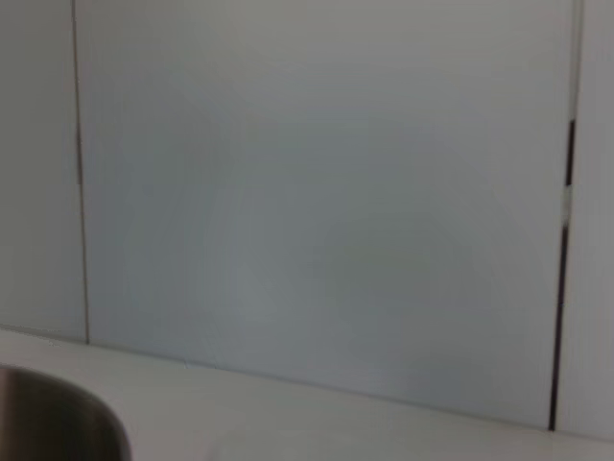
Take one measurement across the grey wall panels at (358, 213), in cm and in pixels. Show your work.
Actual span ≈ 38.5 cm
Opposite edges: (85, 213), (559, 213)
Span in pixels = 559 - 85 = 474 px
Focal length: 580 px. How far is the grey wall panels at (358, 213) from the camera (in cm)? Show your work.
Depth = focal length · actual span / span in pixels = 580 · 38.5 / 474 = 47.1 cm
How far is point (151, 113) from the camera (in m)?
0.476
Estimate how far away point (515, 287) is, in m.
0.396
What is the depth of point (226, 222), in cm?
46.8
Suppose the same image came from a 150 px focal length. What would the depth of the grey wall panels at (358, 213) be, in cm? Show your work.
Depth = focal length · actual span / span in pixels = 150 · 38.5 / 474 = 12.2 cm
